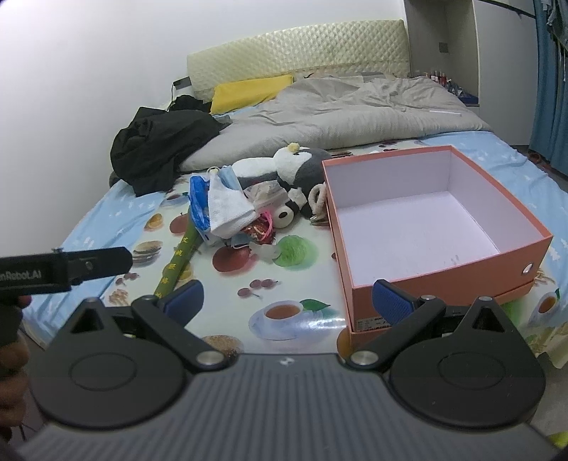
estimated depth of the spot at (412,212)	520 mm
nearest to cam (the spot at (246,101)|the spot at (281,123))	the spot at (281,123)
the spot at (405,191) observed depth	564 mm
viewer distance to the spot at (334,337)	341 mm
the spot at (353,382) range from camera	48 mm
